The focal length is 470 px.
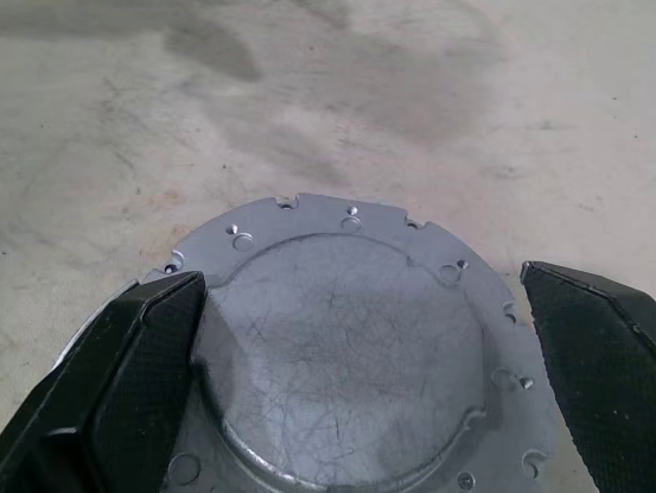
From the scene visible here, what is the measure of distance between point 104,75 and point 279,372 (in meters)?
0.155

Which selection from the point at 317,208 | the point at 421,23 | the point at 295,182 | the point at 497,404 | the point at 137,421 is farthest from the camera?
the point at 421,23

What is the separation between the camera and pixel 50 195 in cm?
14.8

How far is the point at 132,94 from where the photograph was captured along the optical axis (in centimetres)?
18.0

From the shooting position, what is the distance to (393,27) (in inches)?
8.92

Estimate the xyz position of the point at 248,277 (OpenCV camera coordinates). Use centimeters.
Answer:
(-1.7, 0.7, 10.2)

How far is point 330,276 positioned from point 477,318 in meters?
0.032

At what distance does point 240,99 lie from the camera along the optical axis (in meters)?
0.187

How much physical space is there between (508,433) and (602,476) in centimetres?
1.7

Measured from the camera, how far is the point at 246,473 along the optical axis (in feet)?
0.263

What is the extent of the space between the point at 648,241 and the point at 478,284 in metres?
0.093

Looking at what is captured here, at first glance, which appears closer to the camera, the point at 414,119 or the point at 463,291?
the point at 463,291

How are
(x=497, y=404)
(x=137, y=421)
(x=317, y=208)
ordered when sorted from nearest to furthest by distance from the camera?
(x=137, y=421), (x=497, y=404), (x=317, y=208)

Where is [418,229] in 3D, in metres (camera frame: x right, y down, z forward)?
(0.022, -0.004, 0.113)

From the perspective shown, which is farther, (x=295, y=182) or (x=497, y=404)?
(x=295, y=182)

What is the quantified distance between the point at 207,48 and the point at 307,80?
0.155ft

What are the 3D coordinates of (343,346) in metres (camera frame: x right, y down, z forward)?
(0.003, 0.020, 0.092)

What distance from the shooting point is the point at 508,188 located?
170 mm

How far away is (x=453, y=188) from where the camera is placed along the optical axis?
0.169 metres

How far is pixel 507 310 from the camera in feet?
0.337

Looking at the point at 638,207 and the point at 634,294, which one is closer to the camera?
the point at 634,294

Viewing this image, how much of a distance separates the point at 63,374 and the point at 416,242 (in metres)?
0.076

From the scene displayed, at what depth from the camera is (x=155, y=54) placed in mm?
196
